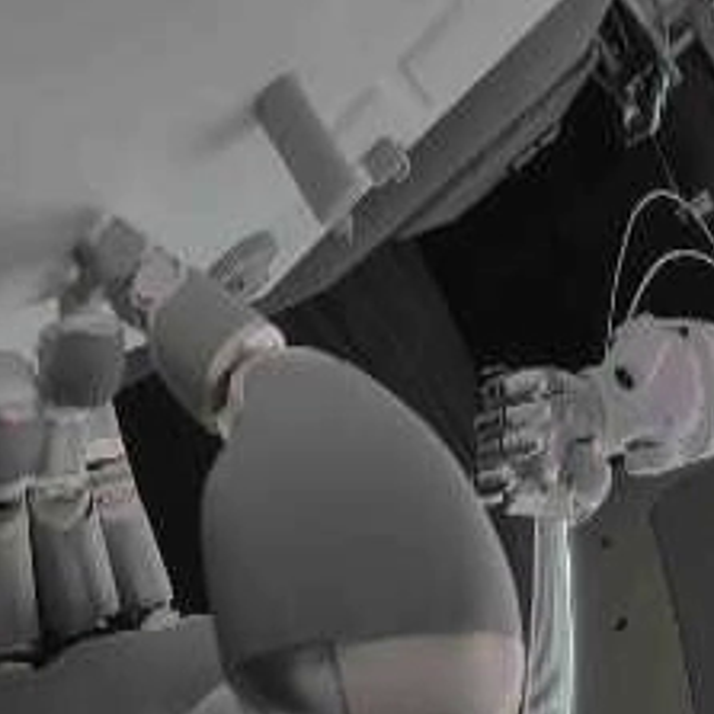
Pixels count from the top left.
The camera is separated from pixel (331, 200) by 121 millimeters.
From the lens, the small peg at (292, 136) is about 121 millimeters away.
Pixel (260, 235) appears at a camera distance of 260 millimeters.
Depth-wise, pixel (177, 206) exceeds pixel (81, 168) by 59 millimeters.
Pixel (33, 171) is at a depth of 72 millimeters.
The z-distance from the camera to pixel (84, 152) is 82 millimeters.
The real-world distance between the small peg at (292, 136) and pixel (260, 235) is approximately 146 millimeters.
